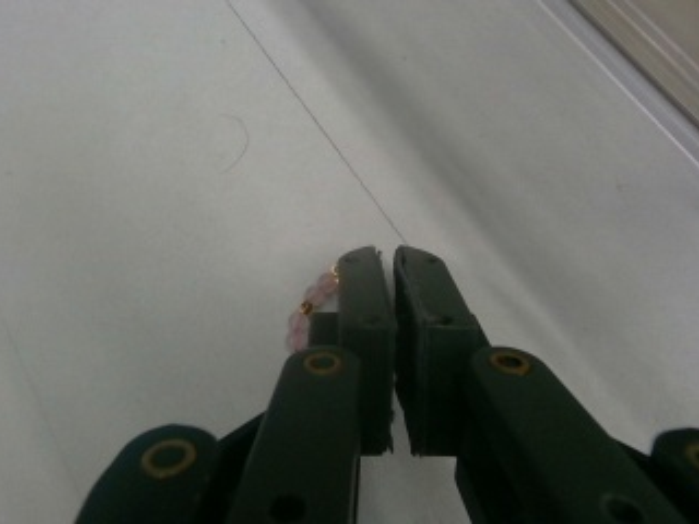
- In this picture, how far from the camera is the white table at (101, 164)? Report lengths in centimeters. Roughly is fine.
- 12cm
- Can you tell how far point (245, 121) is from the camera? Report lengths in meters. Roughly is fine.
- 0.13m
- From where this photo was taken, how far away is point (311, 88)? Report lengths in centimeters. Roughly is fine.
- 13cm
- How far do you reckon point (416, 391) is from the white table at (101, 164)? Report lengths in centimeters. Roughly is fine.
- 10cm
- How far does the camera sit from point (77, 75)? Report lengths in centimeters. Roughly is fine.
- 13cm
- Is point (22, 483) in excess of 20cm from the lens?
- no
